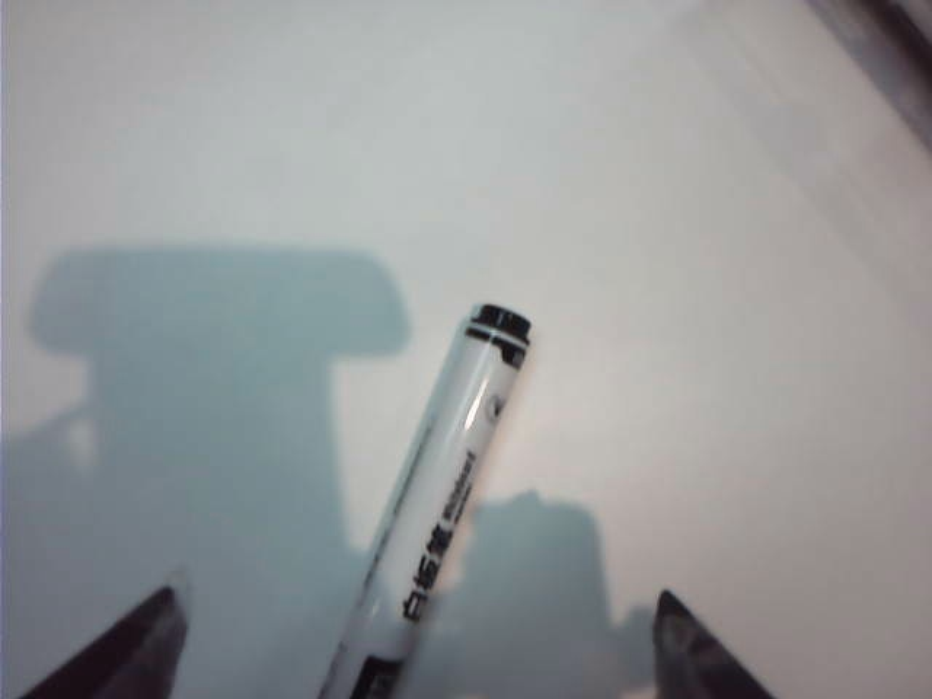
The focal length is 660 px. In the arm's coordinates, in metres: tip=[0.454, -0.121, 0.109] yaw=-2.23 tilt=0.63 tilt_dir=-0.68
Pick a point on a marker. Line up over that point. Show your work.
Marker: at (439, 490)
Where the gripper would land: (431, 553)
Offset right in the image ~ 0.002 m
Offset up in the image ~ 0.014 m
Image right, in the arm's axes = (cos(yaw), sin(yaw)) = (cos(-2.23), sin(-2.23)) = (-0.612, -0.790)
Image up, in the arm's axes = (-sin(yaw), cos(yaw)) = (0.790, -0.612)
Move = offset right * image right + offset up * image up = 0.002 * (-0.612, -0.790) + 0.014 * (0.790, -0.612) = (0.010, -0.010) m
Target = tip + move = (0.454, -0.121) + (0.010, -0.010) = (0.464, -0.131) m
Distance to move = sqrt(0.010**2 + (-0.010)**2) = 0.014 m
Lined up before moving (within 0.02 m)? 0.014 < 0.02, so yes
